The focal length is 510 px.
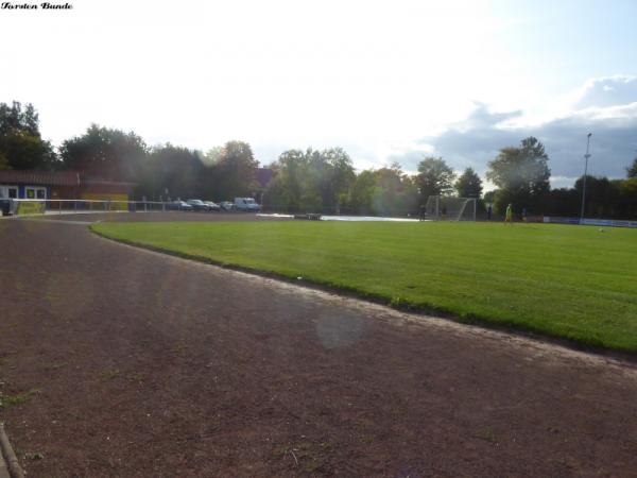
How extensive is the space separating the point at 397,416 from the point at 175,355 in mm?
2934

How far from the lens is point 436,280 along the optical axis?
11.3 metres

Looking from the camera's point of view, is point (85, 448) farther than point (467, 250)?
No

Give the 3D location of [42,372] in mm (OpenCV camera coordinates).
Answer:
(-2994, 1448, 5504)

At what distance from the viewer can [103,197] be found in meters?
64.9

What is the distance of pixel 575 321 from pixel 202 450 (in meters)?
6.51

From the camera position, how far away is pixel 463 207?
6606cm

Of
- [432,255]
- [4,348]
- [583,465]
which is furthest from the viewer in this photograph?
[432,255]

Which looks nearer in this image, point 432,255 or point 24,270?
point 24,270

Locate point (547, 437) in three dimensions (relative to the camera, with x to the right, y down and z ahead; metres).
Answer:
(1.93, 1.67, 4.28)

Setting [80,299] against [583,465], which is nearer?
[583,465]

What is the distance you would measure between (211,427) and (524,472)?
2.49m

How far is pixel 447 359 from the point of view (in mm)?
6324

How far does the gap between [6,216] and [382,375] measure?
39228 mm

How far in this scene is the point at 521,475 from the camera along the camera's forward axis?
145 inches

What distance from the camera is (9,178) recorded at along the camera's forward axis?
57.0m

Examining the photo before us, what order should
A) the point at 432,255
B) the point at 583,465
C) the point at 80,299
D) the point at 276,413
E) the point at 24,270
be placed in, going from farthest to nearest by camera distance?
1. the point at 432,255
2. the point at 24,270
3. the point at 80,299
4. the point at 276,413
5. the point at 583,465

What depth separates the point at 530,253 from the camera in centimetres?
1792

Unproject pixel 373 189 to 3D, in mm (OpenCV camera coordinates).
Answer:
(8631, -7793, 79938)

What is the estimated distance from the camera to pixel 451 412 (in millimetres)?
4703

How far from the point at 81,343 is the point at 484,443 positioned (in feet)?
16.6

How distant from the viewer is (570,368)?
621cm

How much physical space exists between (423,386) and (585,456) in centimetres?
170
